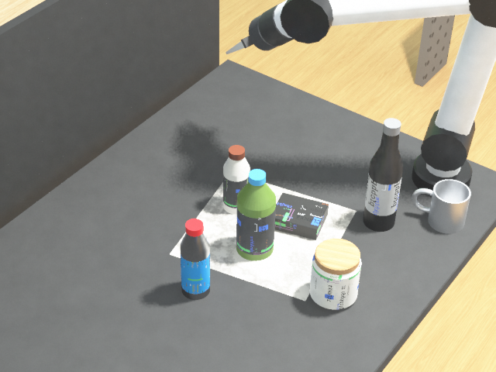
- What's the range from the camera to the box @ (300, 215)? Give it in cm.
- about 188 cm
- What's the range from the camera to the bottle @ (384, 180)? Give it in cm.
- about 181 cm
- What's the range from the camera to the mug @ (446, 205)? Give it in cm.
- about 185 cm
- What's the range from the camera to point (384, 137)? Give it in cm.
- about 178 cm
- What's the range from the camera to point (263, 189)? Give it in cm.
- about 175 cm
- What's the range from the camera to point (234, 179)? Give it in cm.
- about 187 cm
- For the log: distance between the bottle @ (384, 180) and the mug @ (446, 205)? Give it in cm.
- about 13 cm
